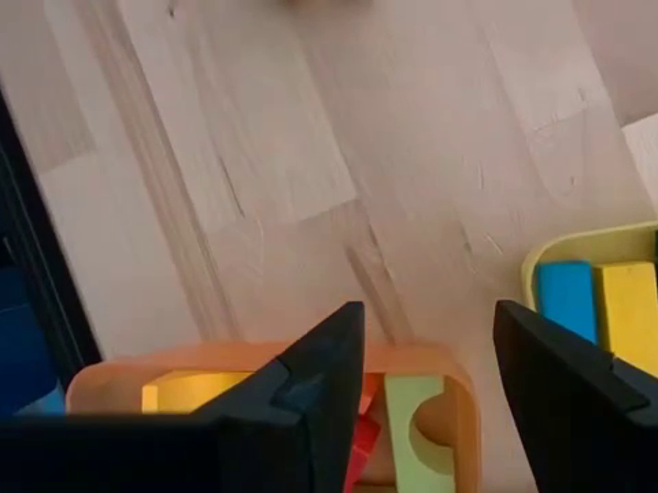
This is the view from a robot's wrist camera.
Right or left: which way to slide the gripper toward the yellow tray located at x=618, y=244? right
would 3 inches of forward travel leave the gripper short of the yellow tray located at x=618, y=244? Yes.
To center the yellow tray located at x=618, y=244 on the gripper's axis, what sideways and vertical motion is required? Right: 4.2 inches / down: 1.0 inches.
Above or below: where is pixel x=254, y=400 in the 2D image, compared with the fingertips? Below.
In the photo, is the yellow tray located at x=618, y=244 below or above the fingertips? Above.
